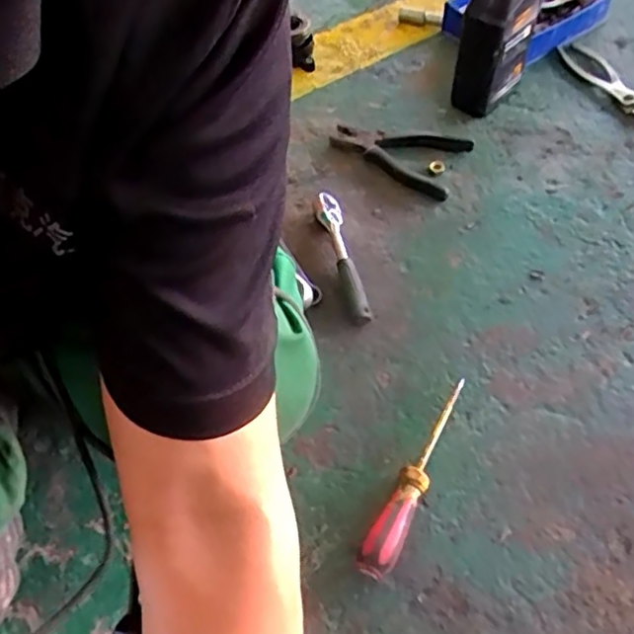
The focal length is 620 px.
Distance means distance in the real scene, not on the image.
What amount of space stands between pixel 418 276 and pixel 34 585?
0.510 meters

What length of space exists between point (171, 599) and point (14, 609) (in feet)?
1.199

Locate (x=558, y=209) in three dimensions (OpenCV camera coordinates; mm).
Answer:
(301, -133, 772)

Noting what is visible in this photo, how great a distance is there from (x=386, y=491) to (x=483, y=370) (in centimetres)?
17.3

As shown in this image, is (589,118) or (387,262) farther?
(589,118)

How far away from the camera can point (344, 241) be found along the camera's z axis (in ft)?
2.457

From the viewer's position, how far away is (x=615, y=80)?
2.860ft

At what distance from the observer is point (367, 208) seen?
0.796m

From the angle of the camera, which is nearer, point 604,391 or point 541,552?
point 541,552

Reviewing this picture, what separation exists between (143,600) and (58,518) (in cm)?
35.2

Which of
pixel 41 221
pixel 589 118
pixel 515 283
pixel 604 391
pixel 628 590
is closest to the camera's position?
pixel 41 221

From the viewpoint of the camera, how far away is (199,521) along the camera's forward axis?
0.286m

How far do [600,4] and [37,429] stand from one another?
0.959 meters

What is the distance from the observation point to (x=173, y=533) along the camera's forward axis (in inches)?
11.33

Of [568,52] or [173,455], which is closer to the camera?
[173,455]

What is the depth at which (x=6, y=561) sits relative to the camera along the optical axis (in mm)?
570

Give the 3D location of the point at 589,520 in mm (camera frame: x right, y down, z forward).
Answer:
(254, 190, 579)

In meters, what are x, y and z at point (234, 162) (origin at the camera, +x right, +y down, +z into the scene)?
(-0.030, -0.057, 0.229)

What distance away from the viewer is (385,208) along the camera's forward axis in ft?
2.574

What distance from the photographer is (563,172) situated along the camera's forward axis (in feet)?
2.634

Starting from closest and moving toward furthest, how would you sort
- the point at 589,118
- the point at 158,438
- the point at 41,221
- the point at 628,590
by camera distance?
1. the point at 41,221
2. the point at 158,438
3. the point at 628,590
4. the point at 589,118

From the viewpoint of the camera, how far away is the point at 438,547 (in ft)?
1.881

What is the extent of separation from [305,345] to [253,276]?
12.0cm
